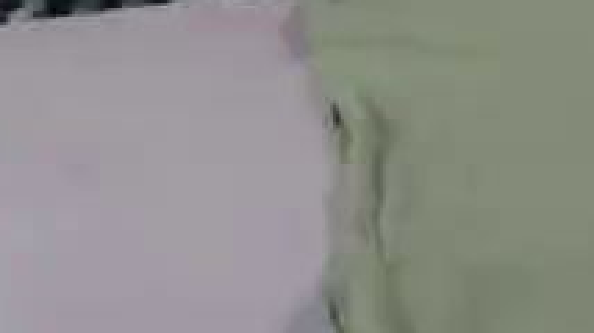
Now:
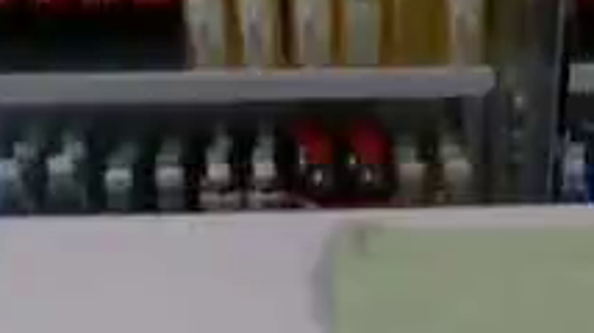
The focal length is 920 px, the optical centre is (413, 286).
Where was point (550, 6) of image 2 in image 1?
out of view
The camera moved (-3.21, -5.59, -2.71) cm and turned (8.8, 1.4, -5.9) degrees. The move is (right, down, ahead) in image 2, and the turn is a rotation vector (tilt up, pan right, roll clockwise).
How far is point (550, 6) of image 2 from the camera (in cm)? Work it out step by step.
Same point in image 1: out of view, so can't triangulate
Estimated depth: about 120.8 cm
